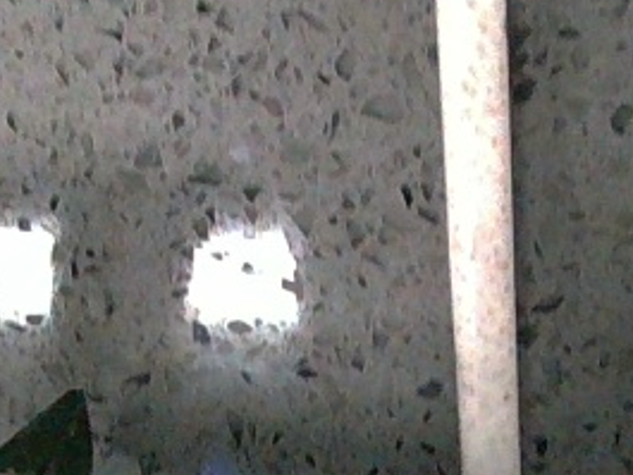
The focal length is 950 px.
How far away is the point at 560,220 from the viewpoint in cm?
9.7

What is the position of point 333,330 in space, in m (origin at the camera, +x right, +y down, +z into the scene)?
(0.002, 0.010, 0.102)

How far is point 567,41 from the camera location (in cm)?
9.3

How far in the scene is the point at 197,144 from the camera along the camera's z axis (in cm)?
9.9

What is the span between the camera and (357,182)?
0.098m

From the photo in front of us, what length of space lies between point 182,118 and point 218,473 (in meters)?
0.040

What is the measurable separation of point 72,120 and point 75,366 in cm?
2.7

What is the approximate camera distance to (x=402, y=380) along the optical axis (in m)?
0.103

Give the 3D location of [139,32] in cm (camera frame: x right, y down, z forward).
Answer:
(-1.8, -2.1, 9.7)

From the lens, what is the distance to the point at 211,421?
10.6 centimetres

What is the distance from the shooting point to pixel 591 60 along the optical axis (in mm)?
94

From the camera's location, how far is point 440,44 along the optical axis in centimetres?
9.3

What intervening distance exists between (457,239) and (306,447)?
29mm

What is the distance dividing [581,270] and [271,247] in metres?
0.032

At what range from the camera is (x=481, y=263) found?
0.096 metres

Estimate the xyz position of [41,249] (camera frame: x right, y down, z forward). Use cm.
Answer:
(-3.0, 0.1, 10.3)

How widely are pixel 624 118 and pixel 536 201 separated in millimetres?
12
